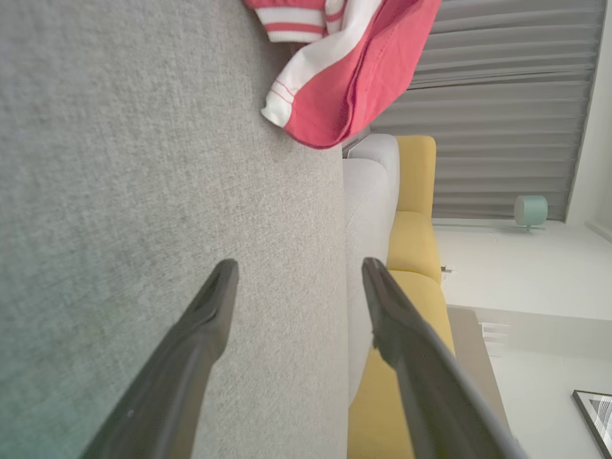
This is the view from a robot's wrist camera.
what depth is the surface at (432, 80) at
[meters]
Somewhere near 3.298m.
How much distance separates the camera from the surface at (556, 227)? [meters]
I'd estimate 3.255m.
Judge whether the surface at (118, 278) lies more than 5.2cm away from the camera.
yes
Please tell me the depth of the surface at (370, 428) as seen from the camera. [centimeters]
Somewhere near 83.5cm.
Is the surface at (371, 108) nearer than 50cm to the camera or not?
yes
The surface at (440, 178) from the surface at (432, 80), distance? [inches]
My estimate is 40.3in.
